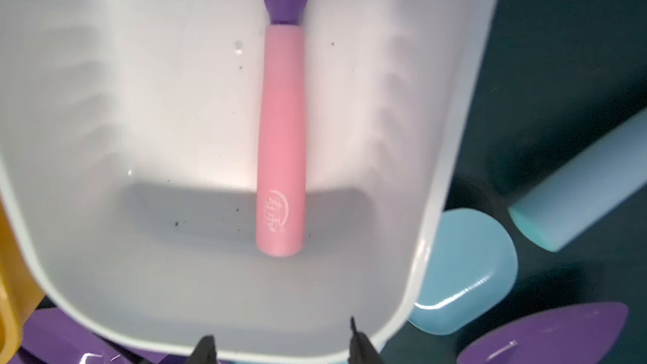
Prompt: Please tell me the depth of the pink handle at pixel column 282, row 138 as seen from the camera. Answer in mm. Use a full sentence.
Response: From the lens, the pink handle at pixel column 282, row 138 is about 152 millimetres away.

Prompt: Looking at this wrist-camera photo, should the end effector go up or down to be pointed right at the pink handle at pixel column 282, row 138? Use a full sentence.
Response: Seen from the hand camera, aiming at the pink handle at pixel column 282, row 138 calls for a shift up.

